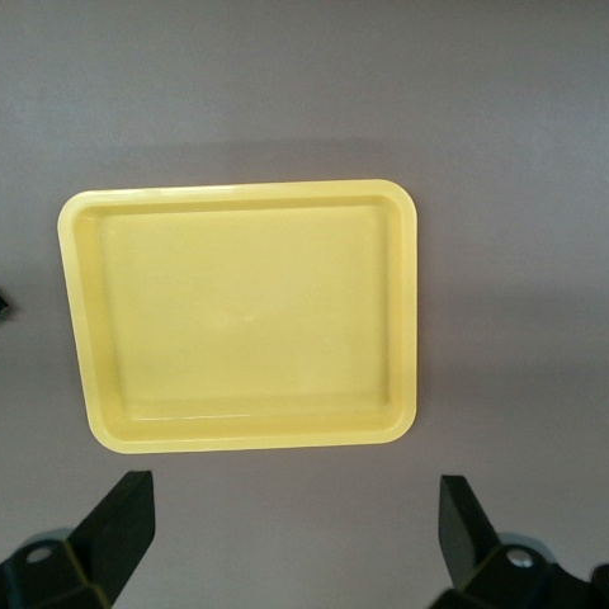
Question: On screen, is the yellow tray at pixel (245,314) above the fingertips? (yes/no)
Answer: yes

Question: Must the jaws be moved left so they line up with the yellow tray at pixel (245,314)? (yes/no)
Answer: yes

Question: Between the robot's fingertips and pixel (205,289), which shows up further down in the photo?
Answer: the robot's fingertips

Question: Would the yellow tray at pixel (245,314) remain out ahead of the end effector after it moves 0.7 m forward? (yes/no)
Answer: no

